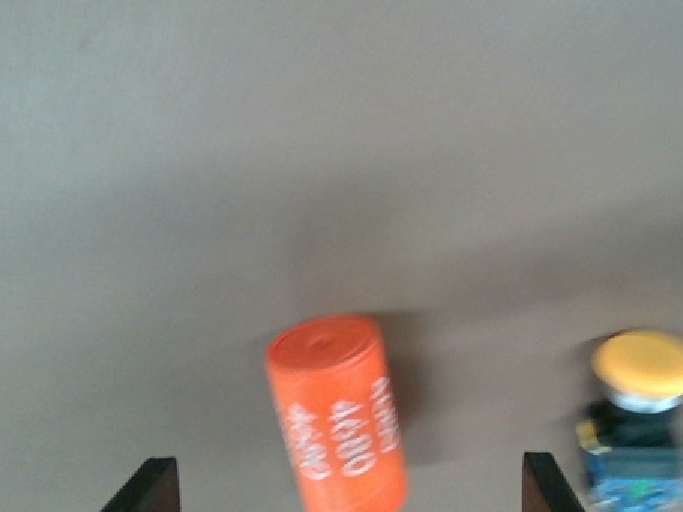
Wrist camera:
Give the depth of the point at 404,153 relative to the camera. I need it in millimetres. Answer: Its depth is about 223 mm.
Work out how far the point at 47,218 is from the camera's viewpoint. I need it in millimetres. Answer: Roughly 254 mm from the viewpoint.
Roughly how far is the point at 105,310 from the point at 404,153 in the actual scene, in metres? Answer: Approximately 0.149 m.
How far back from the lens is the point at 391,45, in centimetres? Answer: Roughly 21.0 cm.
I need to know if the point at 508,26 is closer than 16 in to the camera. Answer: yes
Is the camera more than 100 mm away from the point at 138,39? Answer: yes
